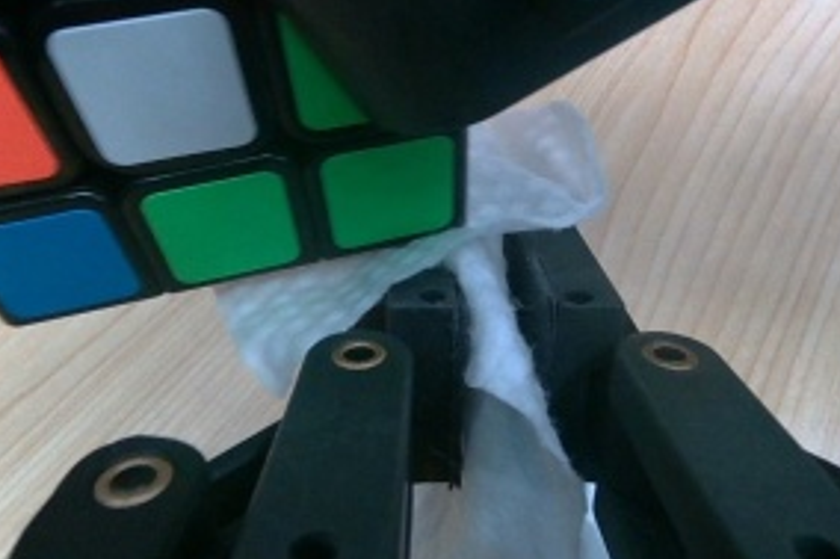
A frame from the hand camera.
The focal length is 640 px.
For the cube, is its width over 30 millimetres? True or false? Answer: False
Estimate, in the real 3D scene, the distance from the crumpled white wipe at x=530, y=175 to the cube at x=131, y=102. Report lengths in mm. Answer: Around 79 millimetres
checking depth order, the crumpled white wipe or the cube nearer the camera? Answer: The cube
